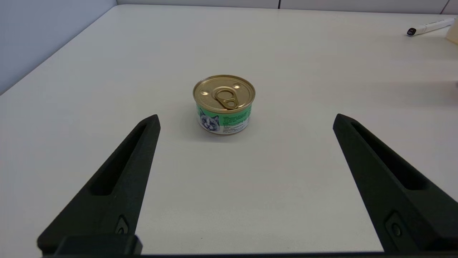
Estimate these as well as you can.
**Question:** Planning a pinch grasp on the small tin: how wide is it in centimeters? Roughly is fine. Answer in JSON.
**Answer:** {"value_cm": 5}

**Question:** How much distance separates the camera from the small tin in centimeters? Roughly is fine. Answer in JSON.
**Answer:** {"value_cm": 25}

